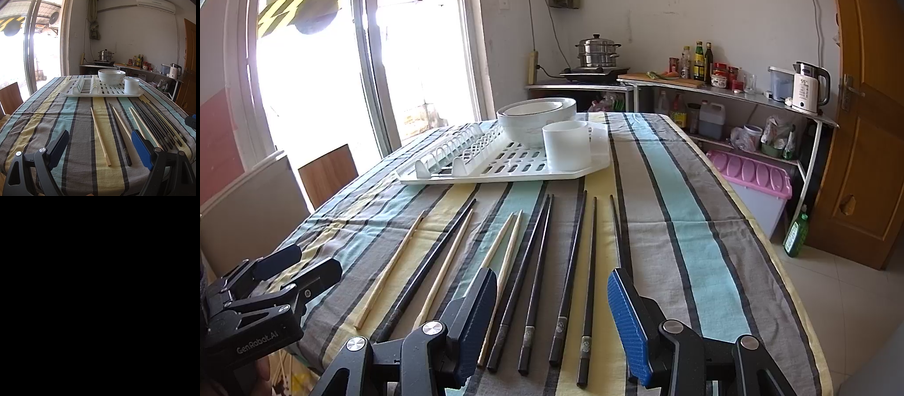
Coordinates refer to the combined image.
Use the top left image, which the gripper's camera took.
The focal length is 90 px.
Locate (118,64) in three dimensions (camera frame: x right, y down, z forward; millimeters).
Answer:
(332, -550, 1415)

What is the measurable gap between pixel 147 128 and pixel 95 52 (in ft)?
6.659

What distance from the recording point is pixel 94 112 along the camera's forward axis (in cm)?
28.6

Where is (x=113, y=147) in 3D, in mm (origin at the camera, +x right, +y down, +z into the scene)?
(33, 102, 169)

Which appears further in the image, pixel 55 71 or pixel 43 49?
pixel 43 49

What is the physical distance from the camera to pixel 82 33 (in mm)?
1441

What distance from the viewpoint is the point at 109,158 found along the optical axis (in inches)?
5.75

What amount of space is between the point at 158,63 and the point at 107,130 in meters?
1.837

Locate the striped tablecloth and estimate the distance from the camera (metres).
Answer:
[41,123], 0.221 metres

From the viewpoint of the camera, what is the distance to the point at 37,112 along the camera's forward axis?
266mm

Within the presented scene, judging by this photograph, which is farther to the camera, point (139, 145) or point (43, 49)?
point (43, 49)

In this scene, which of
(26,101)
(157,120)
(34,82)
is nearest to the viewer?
(157,120)

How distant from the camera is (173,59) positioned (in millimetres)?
1241

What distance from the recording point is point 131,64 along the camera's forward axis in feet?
4.912

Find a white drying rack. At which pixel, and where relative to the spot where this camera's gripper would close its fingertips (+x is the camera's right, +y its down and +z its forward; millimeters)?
[101, 90], offset (15, -80, 310)

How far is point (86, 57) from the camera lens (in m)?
1.753

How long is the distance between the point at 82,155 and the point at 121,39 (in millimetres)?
2026

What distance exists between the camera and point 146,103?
0.352 m

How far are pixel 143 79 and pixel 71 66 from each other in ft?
4.359
